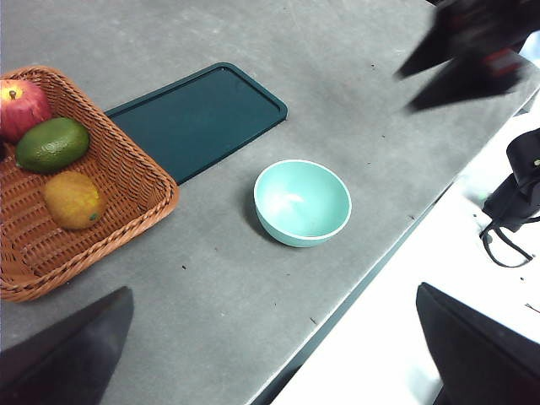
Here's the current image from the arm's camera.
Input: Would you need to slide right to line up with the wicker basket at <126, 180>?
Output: No
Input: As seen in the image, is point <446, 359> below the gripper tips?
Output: Yes.
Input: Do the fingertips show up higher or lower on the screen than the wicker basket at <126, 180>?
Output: The fingertips are lower in the photo.
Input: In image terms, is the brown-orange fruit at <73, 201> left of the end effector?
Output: Yes
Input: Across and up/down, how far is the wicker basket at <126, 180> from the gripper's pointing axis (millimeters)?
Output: To line the gripper up with the wicker basket at <126, 180> in its own frame, it should move 180 millimeters to the left and 66 millimeters down.
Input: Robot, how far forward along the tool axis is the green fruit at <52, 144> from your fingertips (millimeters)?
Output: Approximately 327 millimeters.
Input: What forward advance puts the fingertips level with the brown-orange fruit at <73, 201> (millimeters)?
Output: Still 270 millimeters.
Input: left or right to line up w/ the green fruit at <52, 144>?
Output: Left!
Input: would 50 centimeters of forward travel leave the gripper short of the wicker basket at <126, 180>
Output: No
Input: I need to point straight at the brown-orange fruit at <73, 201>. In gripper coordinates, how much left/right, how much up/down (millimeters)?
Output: It's 211 millimeters to the left and 67 millimeters down in the gripper's frame.
